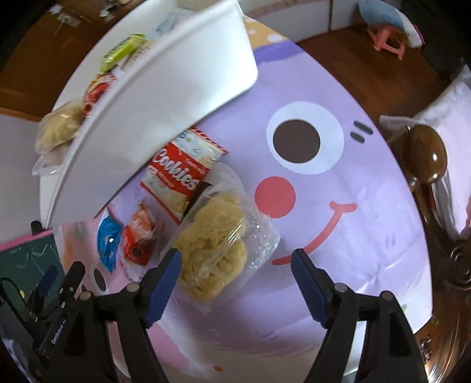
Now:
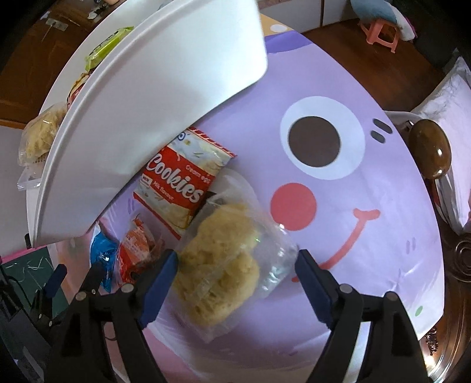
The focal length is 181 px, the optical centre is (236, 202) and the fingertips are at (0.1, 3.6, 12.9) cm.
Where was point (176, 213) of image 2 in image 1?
[175, 198]
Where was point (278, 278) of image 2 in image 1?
[262, 260]
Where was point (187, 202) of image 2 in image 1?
[185, 189]
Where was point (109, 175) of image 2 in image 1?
[121, 165]
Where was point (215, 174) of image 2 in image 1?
[209, 167]
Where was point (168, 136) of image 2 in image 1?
[171, 134]
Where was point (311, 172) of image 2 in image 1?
[292, 167]
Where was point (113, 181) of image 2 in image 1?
[123, 171]
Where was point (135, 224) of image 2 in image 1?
[140, 207]
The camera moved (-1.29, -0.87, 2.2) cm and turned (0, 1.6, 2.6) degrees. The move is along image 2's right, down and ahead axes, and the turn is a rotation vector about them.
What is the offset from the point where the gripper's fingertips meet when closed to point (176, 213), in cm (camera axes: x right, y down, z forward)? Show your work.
In image 1: (175, 198)
Lens distortion: too large to triangulate
Estimated depth: about 12.9 cm
Right of the camera: about -4.5 cm
Down from the camera: about 0.8 cm
Offset = (right, down, depth) - fingertips = (-4.5, 0.8, 12.9) - (0.1, 3.6, 12.9) = (-4.6, -2.8, 0.0) cm
Between the fingers? no
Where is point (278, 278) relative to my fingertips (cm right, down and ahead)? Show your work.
In image 1: (262, 260)
Lens distortion: too large to triangulate
Estimated depth: about 11.6 cm
Right of the camera: about 3.0 cm
Down from the camera: about 5.3 cm
Offset = (right, down, depth) - fingertips = (3.0, 5.3, 11.6) - (0.1, 3.6, 12.9) = (2.9, 1.7, -1.3) cm
Between the fingers? maybe
